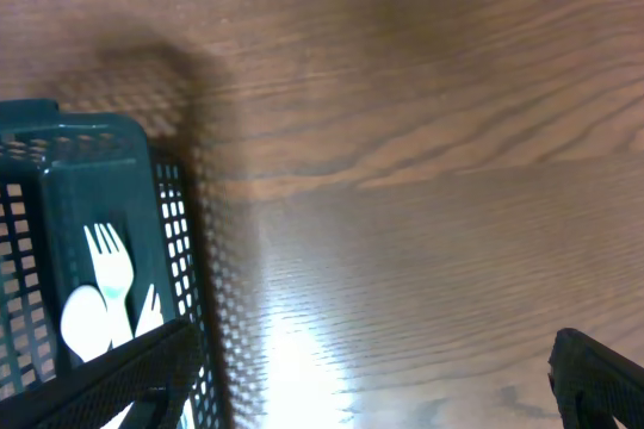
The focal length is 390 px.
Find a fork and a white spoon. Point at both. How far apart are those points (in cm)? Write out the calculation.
Fork: at (115, 273), depth: about 27.7 cm
White spoon: at (85, 323), depth: about 27.3 cm
Gap across the image: about 4.0 cm
Depth gap = 27.7 - 27.3 = 0.4 cm
Total distance = sqrt(gap across the image^2 + depth gap^2) = sqrt(4.0^2 + 0.4^2) = 4.0 cm
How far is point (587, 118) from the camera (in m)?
0.31
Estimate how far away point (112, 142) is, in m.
0.23
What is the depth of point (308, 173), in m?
0.29
